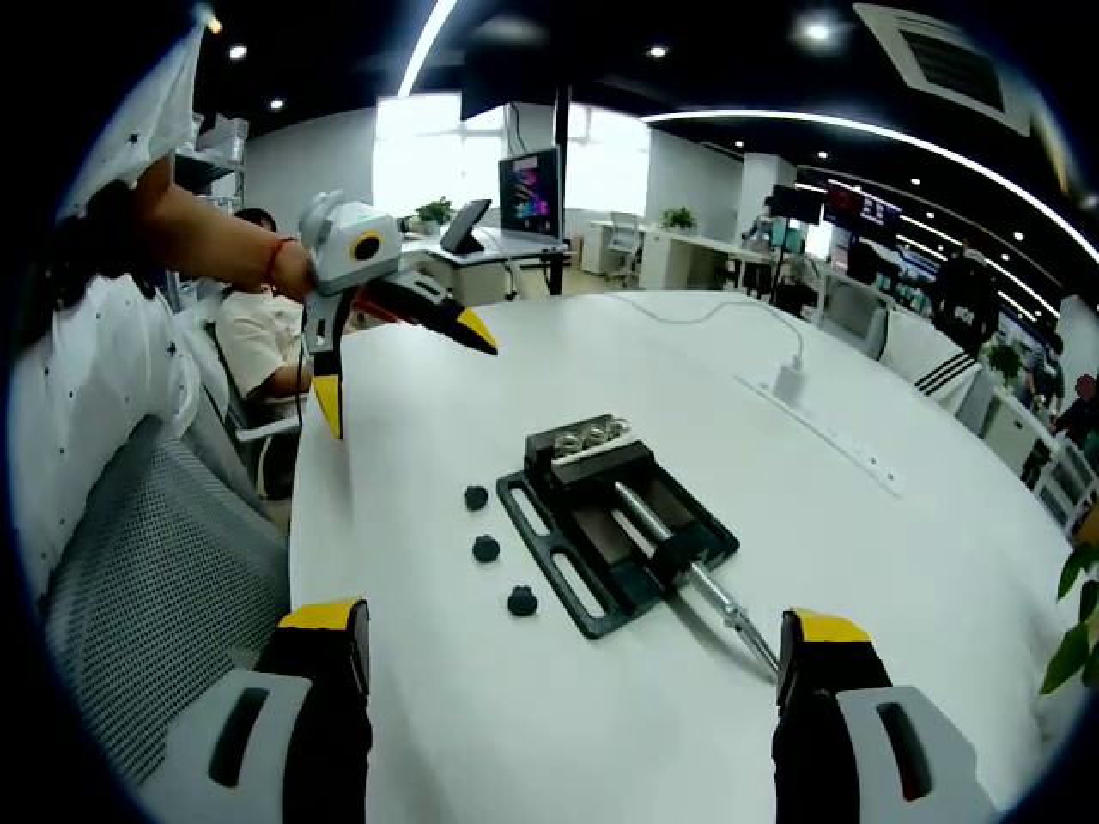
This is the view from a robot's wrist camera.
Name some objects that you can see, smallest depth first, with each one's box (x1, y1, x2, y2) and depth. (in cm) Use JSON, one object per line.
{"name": "black knob", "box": [507, 585, 537, 616], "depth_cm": 19.7}
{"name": "black knob", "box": [472, 536, 500, 563], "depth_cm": 23.1}
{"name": "black knob", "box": [464, 486, 488, 512], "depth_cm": 27.0}
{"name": "white power strip", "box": [735, 376, 905, 498], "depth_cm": 35.8}
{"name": "computer monitor", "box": [500, 148, 562, 240], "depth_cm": 73.4}
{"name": "computer monitor", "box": [769, 185, 824, 225], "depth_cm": 227.6}
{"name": "green potted plant", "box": [416, 197, 453, 235], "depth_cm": 244.3}
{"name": "white cabinet", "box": [639, 232, 692, 290], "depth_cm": 326.1}
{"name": "green potted plant", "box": [661, 206, 697, 233], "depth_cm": 331.2}
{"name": "gray mesh chair", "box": [608, 211, 642, 282], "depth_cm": 355.1}
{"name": "white cabinet", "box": [580, 225, 623, 275], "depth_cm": 396.9}

